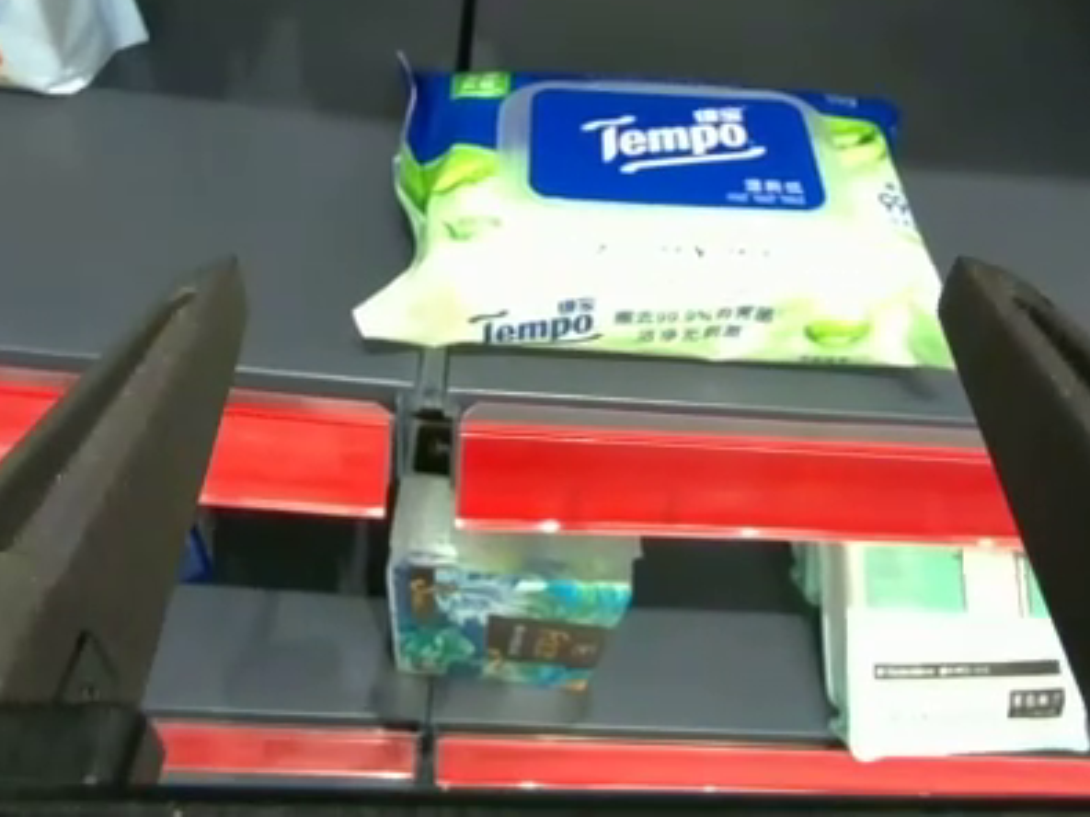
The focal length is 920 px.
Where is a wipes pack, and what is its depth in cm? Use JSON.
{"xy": [660, 219], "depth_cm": 29.0}
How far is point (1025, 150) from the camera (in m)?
0.417
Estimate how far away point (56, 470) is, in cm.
8.5
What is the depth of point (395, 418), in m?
0.302
